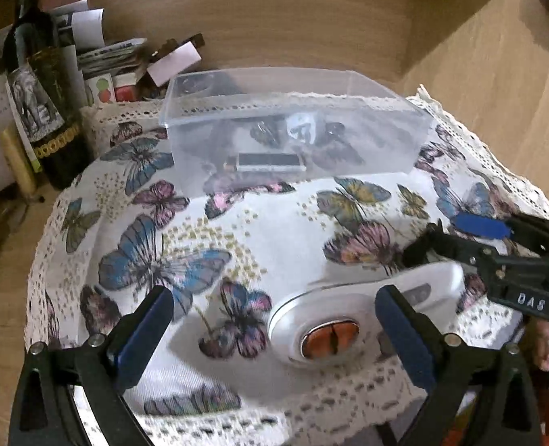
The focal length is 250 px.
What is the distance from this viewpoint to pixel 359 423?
0.095 m

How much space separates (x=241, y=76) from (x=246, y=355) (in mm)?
302

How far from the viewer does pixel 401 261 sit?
0.174 metres

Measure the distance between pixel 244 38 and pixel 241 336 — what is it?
416mm

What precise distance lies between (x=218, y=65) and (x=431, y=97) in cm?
41.0

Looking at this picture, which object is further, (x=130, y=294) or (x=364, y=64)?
(x=364, y=64)

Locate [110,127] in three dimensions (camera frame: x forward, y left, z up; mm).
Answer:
(254, 213, 123)

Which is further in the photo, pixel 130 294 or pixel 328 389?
pixel 130 294

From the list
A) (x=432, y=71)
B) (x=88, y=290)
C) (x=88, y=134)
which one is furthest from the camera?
(x=432, y=71)

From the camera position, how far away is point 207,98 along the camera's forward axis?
11.55 inches

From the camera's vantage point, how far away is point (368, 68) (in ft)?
1.369

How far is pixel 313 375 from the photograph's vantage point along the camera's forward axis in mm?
117

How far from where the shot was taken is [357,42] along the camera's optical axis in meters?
0.368

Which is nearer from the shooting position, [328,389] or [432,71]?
[328,389]

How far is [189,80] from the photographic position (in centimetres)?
25.8

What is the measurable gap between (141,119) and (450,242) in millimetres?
350

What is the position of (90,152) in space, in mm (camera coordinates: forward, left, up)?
(242, 234, 89)

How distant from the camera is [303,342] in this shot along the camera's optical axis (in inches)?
4.19

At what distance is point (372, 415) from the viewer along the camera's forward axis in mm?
98

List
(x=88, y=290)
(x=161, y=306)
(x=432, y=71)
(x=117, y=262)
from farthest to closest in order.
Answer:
(x=432, y=71) → (x=117, y=262) → (x=88, y=290) → (x=161, y=306)

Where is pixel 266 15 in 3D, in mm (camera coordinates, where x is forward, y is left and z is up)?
(302, 13, 339)

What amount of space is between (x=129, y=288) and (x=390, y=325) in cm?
15.5

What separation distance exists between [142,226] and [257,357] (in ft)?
0.427
